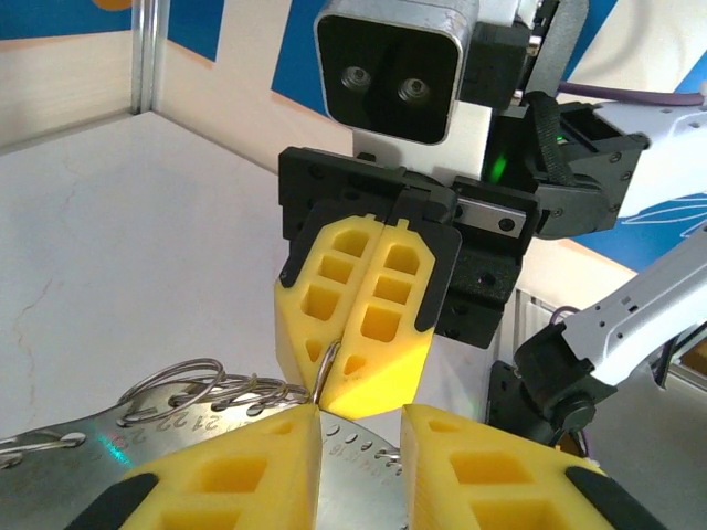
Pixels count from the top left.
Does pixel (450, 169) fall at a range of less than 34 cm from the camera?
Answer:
Yes
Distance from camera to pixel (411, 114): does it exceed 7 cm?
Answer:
Yes
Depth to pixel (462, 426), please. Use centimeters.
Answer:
The estimated depth of pixel (462, 426) from the camera is 7.8 cm.
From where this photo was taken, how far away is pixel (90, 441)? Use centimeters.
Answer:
The estimated depth of pixel (90, 441) from the camera is 10.8 cm.
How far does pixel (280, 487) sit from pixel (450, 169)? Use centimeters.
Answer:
The distance separating pixel (450, 169) and pixel (280, 487) is roughly 13.6 cm.
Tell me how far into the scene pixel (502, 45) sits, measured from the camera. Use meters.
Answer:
The distance from the camera to pixel (502, 45) is 0.114 m.
